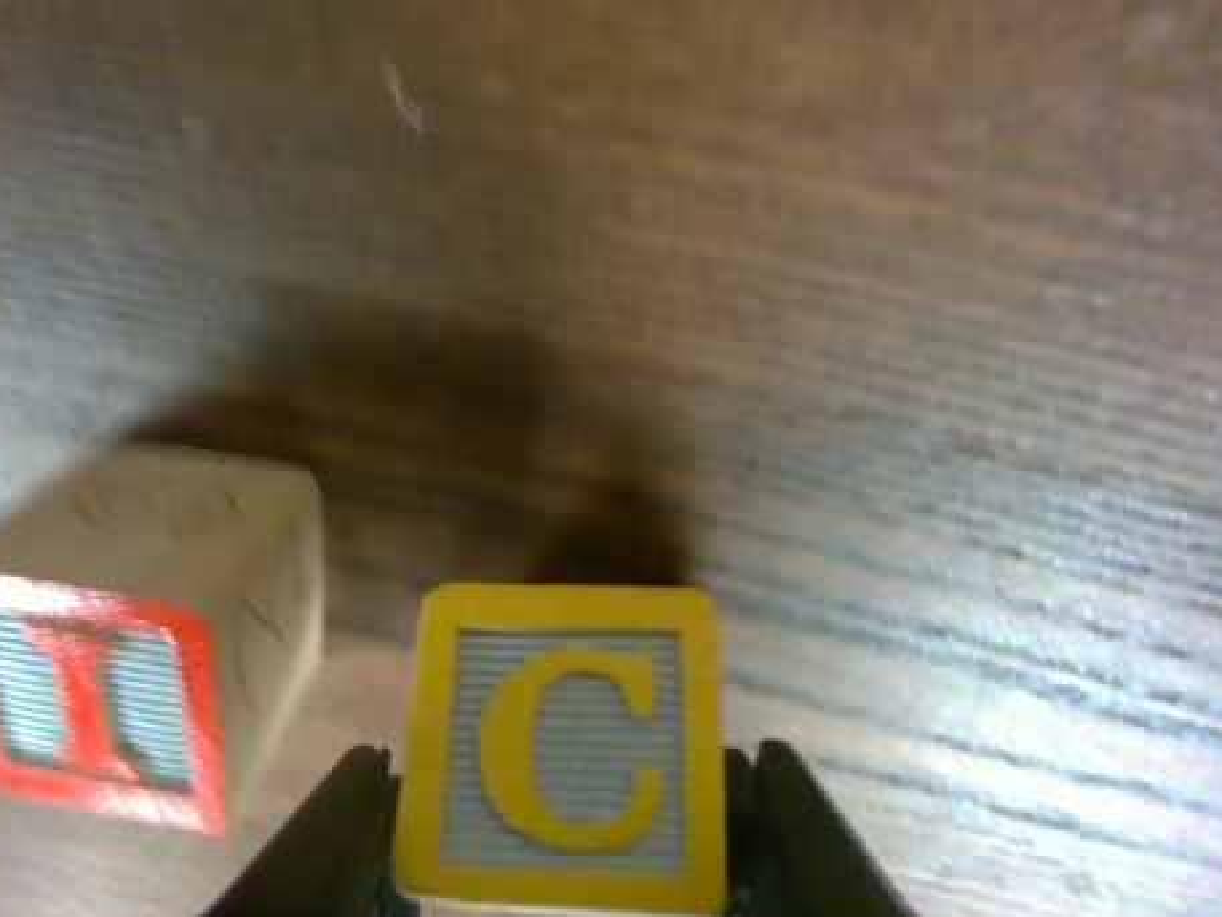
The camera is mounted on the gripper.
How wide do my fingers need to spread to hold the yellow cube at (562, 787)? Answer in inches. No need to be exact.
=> 1 inch
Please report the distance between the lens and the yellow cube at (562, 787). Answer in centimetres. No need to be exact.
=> 8 centimetres
